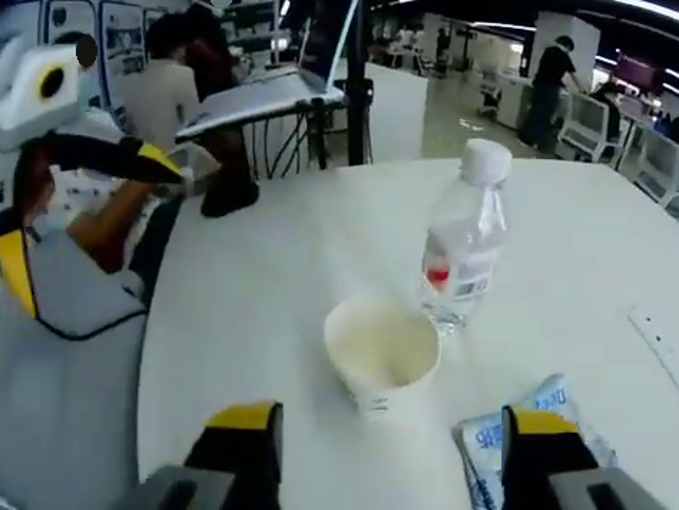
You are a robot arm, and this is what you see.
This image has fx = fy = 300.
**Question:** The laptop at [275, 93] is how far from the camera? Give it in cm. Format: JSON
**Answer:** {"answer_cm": 46.8}

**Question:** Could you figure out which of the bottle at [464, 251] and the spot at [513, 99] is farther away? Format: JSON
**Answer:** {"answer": "spot at [513, 99]"}

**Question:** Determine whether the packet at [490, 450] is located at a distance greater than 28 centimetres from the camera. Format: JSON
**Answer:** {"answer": false}

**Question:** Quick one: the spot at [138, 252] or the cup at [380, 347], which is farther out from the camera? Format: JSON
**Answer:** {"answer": "spot at [138, 252]"}

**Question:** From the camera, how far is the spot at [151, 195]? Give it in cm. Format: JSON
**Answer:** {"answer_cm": 77.7}

